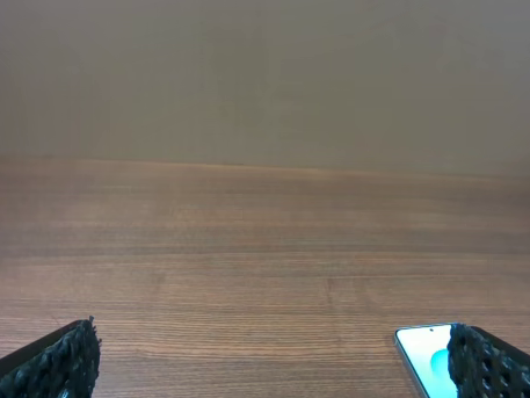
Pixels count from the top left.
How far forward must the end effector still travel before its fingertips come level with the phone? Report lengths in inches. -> Around 6.4 inches forward.
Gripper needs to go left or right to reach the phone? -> It's right for the phone.
